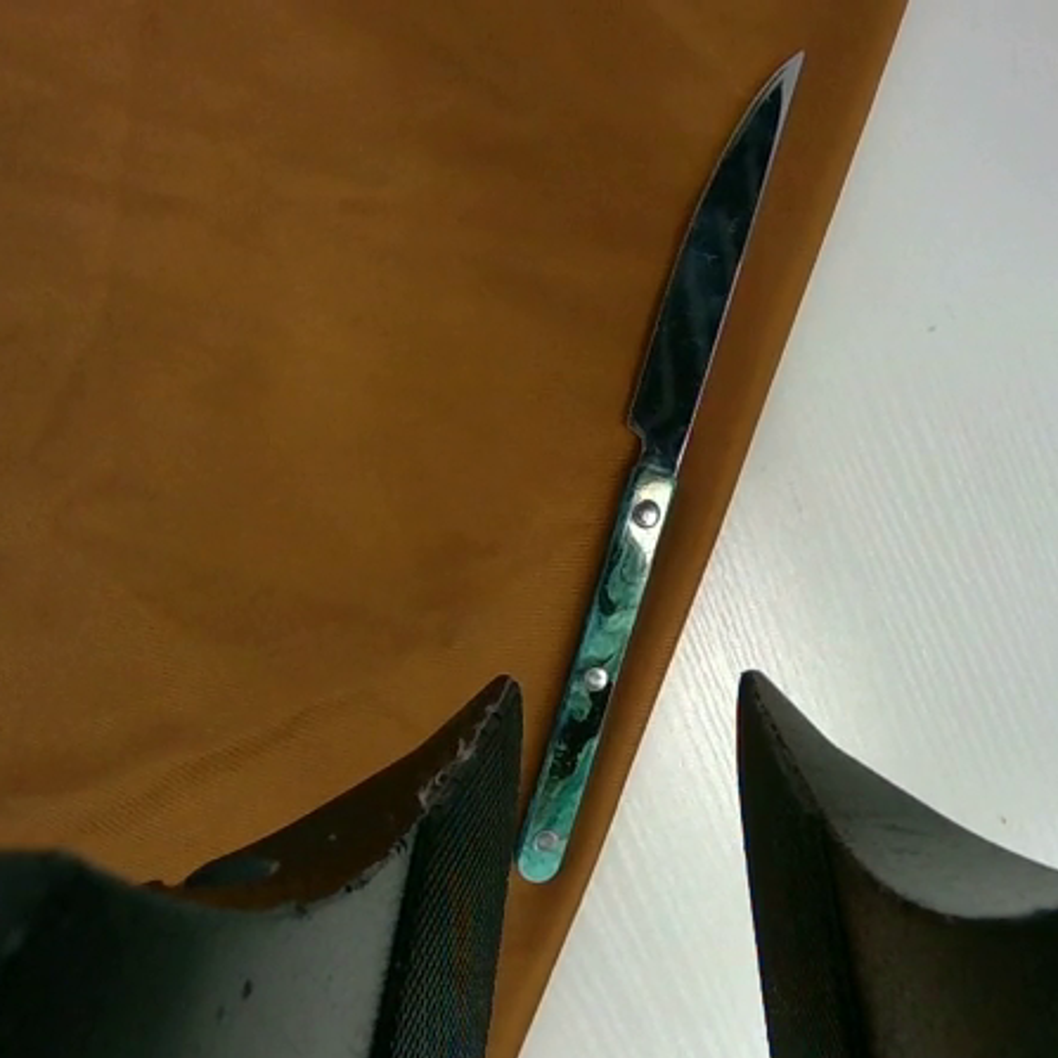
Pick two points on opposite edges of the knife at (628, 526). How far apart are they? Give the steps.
Real span: about 22.0 cm
Endpoints: (525, 877), (756, 99)
Span in pixels = sqrt((756 - 525)^2 + (877 - 99)^2) = 812 px
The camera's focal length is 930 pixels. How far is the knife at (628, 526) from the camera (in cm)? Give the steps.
Depth = focal length * real span / span in pixels = 930 * 22.0 / 812 = 25.2 cm
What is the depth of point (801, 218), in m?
0.256
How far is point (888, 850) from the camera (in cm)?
8.3
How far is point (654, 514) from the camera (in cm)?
25.2
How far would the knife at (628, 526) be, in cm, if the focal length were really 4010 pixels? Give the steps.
Depth = focal length * real span / span in pixels = 4010 * 22.0 / 812 = 108.6 cm
